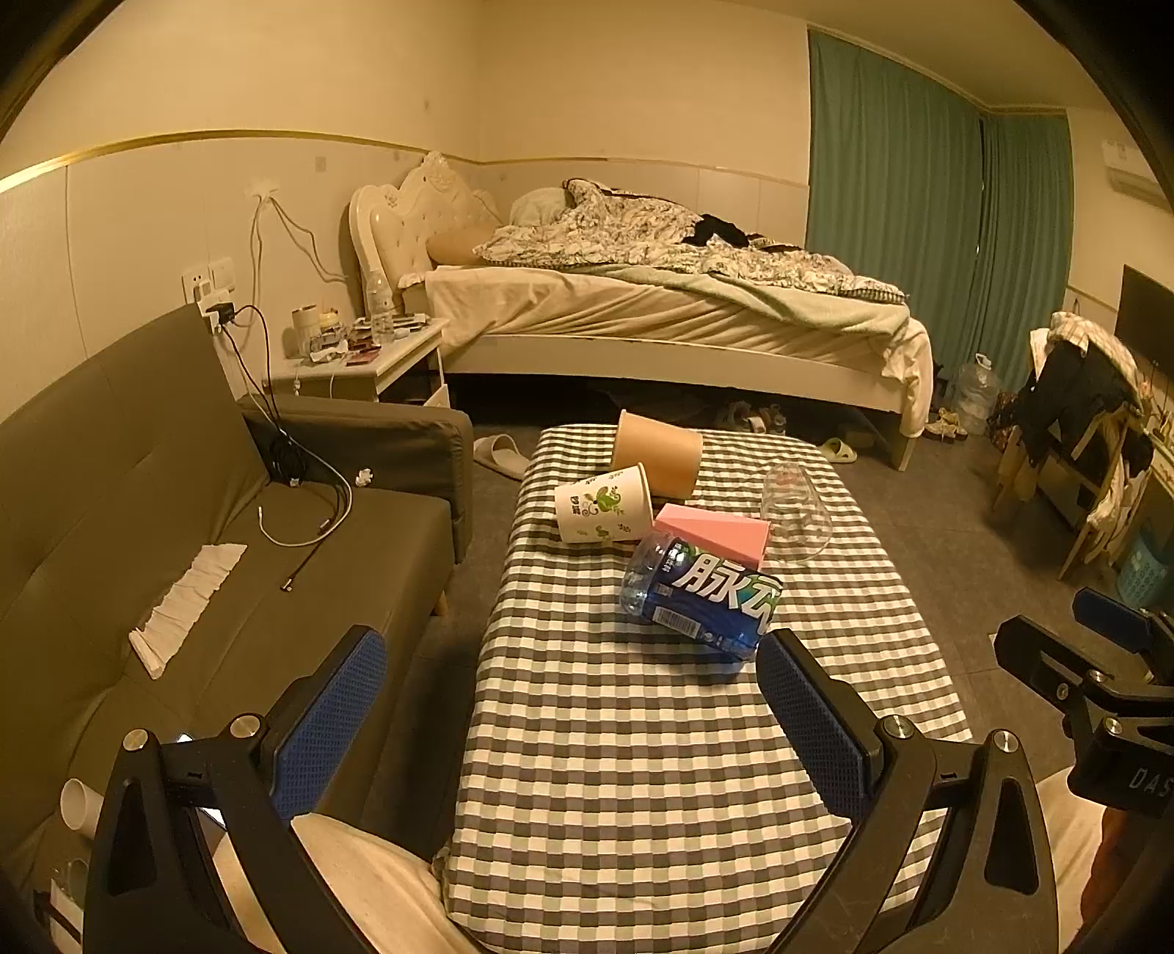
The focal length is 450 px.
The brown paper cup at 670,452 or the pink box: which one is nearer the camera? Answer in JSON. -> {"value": "pink box"}
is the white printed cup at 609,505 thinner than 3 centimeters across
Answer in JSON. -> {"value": false}
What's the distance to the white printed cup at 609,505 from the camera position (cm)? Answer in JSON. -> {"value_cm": 37.6}
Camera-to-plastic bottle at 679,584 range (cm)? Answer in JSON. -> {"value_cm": 29.8}
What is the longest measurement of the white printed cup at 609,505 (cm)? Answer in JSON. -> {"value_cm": 8.0}
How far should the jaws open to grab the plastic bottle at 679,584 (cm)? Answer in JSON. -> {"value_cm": 5.9}
